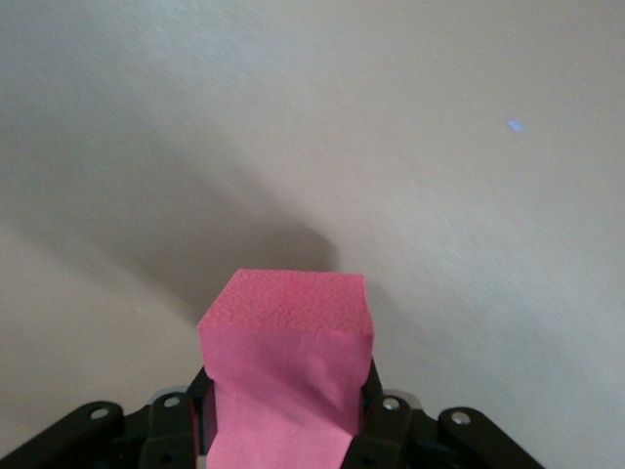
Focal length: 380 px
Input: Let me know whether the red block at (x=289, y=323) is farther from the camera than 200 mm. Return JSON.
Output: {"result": false}
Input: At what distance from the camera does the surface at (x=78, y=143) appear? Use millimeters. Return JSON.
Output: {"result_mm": 189}
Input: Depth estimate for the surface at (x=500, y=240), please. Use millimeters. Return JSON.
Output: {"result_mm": 200}
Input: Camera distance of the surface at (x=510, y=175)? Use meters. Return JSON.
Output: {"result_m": 0.192}
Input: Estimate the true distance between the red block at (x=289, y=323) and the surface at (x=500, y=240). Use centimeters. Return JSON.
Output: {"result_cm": 13.3}
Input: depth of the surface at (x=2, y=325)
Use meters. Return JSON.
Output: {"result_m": 0.211}
